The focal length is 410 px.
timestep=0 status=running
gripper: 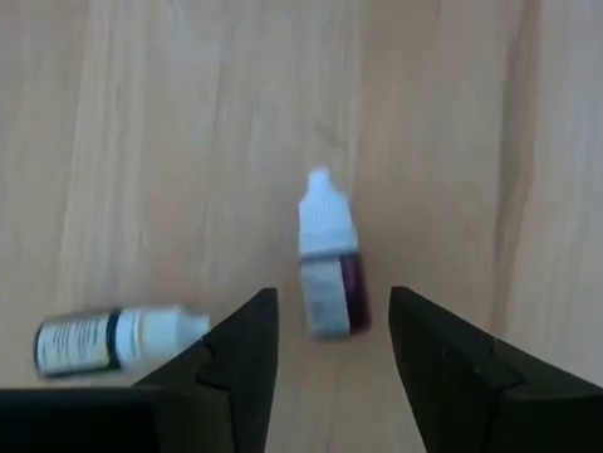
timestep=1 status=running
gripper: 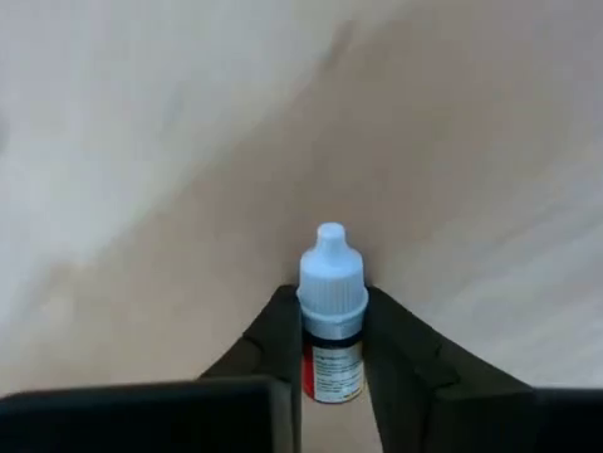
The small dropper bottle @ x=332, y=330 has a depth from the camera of 9.1 cm.
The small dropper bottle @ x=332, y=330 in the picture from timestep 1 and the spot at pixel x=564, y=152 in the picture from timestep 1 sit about 6.0 cm from each other.
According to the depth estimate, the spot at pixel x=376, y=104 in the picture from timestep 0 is 12.6 cm from the camera.
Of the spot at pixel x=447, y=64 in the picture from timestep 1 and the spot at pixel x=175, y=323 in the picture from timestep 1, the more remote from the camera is the spot at pixel x=175, y=323 in the picture from timestep 1.
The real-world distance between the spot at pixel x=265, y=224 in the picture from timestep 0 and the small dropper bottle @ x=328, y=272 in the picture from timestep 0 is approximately 2.5 cm.
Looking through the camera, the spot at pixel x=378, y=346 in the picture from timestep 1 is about 8.2 cm away.
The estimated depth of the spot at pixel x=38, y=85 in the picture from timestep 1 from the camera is 8.4 cm.
